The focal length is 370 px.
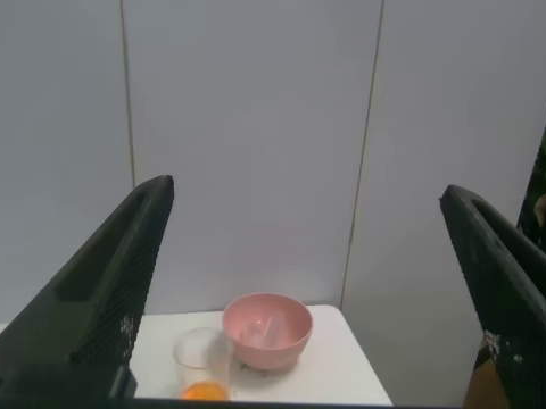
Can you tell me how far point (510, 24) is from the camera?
2.131 feet

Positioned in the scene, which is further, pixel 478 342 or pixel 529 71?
pixel 478 342

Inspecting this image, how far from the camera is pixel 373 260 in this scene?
0.764 m

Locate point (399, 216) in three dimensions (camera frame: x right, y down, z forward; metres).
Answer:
(0.255, 0.024, 0.739)

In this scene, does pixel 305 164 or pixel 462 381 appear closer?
pixel 305 164

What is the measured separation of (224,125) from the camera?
612mm

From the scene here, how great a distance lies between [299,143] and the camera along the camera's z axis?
0.648 meters

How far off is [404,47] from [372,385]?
1.837ft

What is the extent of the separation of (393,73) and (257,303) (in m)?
0.470

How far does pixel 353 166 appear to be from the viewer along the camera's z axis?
683 mm

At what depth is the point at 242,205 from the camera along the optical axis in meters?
0.666

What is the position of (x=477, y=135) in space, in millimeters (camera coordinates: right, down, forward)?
(397, -134, 712)

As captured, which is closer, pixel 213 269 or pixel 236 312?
pixel 236 312

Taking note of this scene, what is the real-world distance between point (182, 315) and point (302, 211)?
0.306 metres

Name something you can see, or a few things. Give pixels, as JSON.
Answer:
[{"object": "pink bowl", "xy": [296, 340]}]

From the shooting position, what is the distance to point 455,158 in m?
0.719

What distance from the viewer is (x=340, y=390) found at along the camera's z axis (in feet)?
1.835

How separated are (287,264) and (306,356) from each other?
6.93 inches
